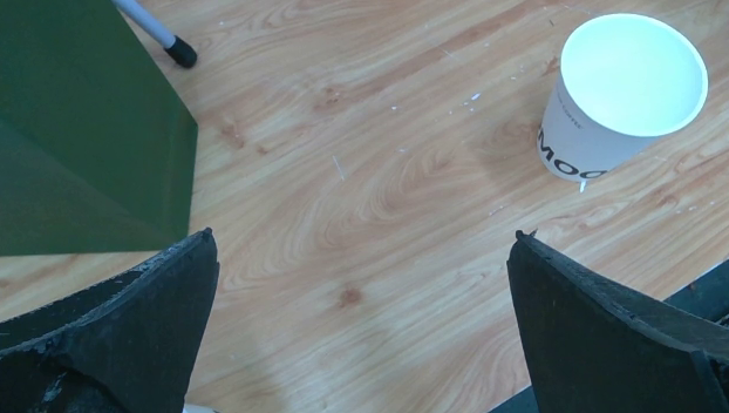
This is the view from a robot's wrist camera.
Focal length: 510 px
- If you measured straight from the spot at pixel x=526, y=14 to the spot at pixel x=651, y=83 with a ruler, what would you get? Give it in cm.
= 17.8
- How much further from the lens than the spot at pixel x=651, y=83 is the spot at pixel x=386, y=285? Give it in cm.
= 7.4
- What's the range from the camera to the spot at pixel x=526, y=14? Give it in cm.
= 45.3
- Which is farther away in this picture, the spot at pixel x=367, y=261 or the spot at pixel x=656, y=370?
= spot at pixel x=367, y=261
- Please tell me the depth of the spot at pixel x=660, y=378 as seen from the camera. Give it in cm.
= 7.5
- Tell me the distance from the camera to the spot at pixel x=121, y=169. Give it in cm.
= 29.8
